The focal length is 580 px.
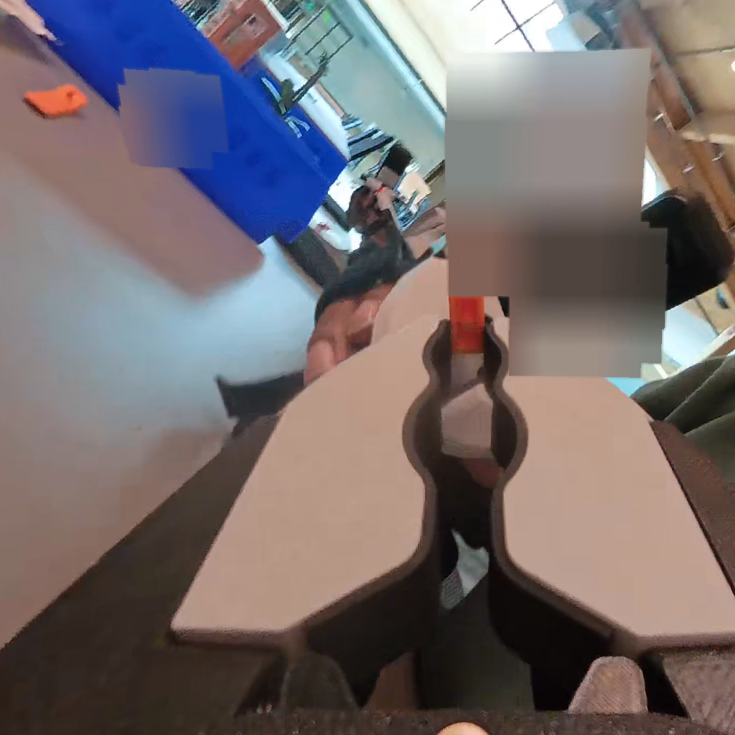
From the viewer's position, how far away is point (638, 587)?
6.3 cm

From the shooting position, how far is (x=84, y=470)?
0.760ft

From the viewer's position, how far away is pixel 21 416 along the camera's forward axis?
0.23 metres

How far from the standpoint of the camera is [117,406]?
0.894ft

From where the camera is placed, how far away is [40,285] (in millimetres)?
293

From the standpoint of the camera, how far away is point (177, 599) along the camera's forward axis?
0.233ft
